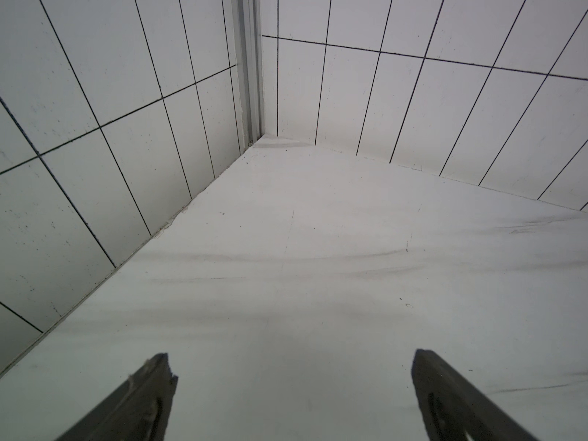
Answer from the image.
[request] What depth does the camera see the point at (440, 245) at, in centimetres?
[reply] Depth: 27.9 centimetres.
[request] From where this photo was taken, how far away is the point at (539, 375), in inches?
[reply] Looks like 7.5 inches.
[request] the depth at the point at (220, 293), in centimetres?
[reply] It's about 22.1 centimetres away.
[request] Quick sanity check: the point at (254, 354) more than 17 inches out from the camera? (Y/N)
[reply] N
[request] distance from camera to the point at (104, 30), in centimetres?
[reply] Somewhere near 21.2 centimetres.
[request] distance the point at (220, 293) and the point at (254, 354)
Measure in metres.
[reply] Looks like 0.060 metres.
